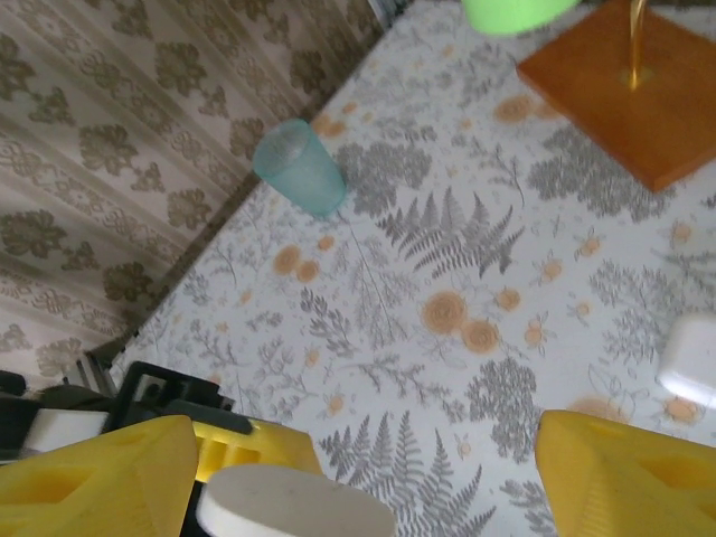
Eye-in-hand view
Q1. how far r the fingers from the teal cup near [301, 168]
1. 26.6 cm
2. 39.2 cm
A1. 2.

